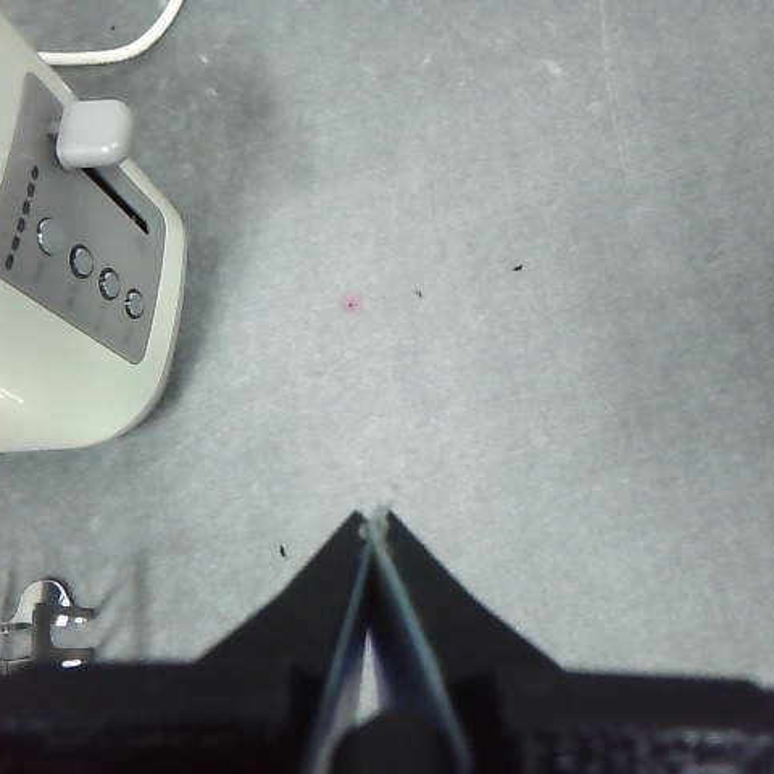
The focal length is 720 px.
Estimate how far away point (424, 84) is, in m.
0.418
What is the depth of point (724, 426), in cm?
32.5
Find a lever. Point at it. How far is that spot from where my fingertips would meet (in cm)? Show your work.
Where the fingertips would meet: at (384, 524), depth ≈ 13.4 cm
Lever: at (92, 134), depth ≈ 27.7 cm
Ahead = object depth - fingertip depth = 27.7 - 13.4 = 14.3 cm
Right of the fingertips ≈ -11.1 cm
Down from the fingertips ≈ -12.1 cm
Total distance = sqrt(ahead^2 + right^2 + down^2) = sqrt(14.3^2 + (-11.1)^2 + (-12.1)^2) = 21.8 cm
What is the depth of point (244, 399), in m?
0.379
